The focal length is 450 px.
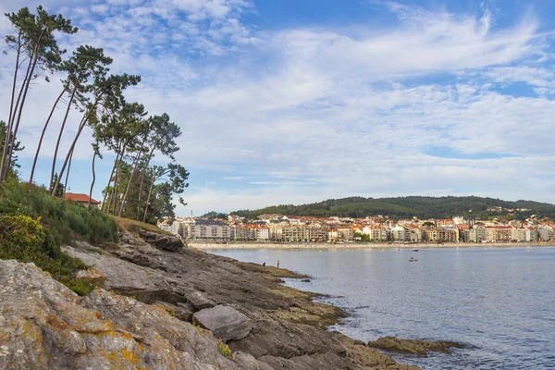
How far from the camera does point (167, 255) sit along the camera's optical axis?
121 feet

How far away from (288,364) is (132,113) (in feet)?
138

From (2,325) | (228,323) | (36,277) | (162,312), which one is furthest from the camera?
(228,323)

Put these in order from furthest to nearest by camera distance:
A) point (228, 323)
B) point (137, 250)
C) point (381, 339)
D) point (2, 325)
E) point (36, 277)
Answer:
1. point (137, 250)
2. point (381, 339)
3. point (228, 323)
4. point (36, 277)
5. point (2, 325)

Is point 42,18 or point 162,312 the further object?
point 42,18

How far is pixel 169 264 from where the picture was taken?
1257 inches

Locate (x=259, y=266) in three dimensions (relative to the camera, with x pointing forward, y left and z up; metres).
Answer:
(68.25, 2.71, -12.32)

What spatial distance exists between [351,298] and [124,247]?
23.9m

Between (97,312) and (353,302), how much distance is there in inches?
1395

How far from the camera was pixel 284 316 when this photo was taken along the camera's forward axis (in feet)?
88.4

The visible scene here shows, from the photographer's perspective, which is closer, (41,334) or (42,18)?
(41,334)

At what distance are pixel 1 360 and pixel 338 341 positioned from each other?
1656 centimetres

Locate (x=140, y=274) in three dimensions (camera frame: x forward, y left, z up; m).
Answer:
(14.27, 4.32, -2.81)

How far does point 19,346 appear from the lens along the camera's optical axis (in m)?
6.02

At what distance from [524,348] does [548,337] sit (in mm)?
4094

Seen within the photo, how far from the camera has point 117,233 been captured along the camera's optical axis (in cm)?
3105

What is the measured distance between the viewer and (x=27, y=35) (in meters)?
33.0

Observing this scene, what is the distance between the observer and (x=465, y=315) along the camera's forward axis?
3534 centimetres

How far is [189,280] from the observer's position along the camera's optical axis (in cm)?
2722

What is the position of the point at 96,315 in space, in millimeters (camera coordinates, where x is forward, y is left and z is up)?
(8031, 3203, -2318)

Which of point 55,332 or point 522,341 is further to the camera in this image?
point 522,341

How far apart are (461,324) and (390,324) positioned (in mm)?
5167

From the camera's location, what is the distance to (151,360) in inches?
305
